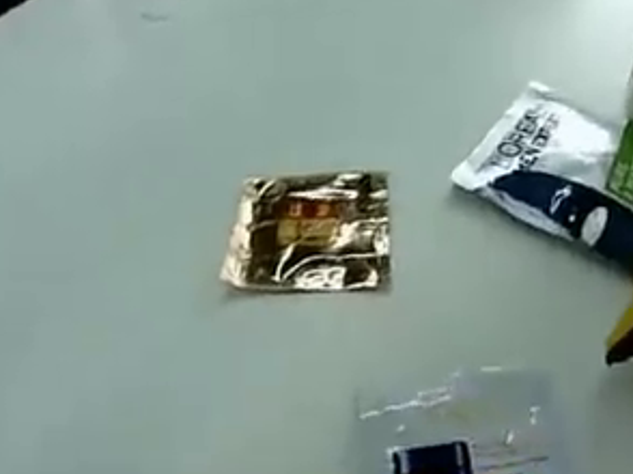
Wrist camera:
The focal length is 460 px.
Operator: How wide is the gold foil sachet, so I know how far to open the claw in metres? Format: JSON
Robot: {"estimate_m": 0.064}
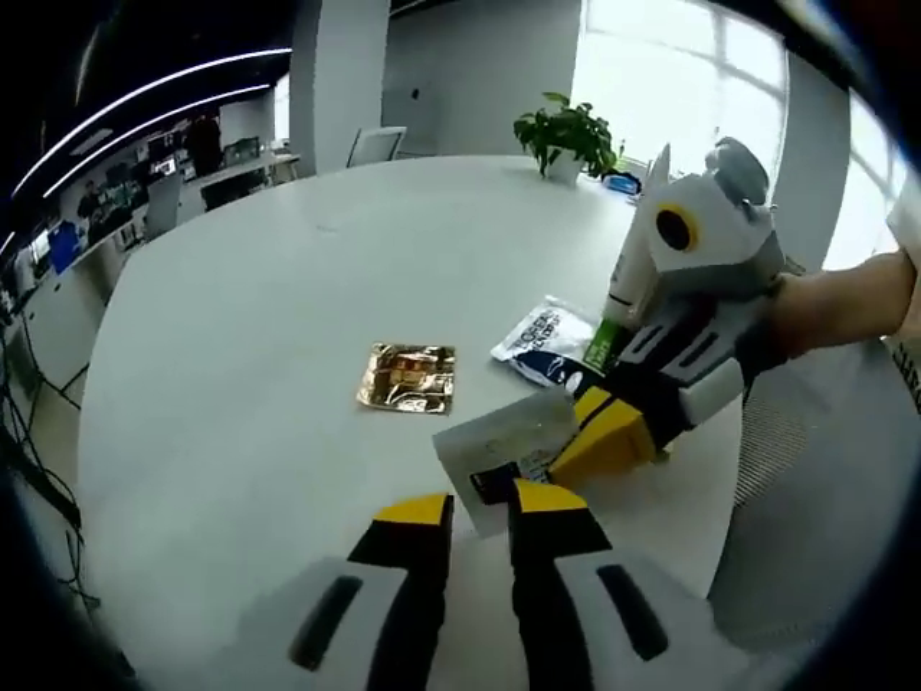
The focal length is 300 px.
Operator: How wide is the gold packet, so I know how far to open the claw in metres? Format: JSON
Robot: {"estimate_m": 0.063}
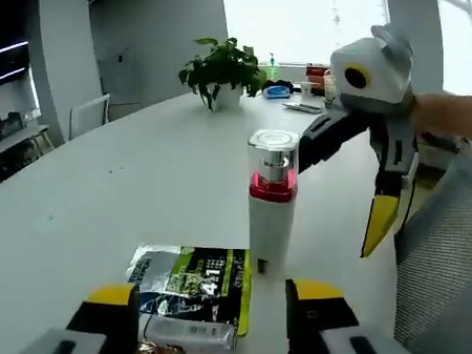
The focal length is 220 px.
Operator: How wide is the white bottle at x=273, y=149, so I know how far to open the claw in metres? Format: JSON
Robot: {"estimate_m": 0.036}
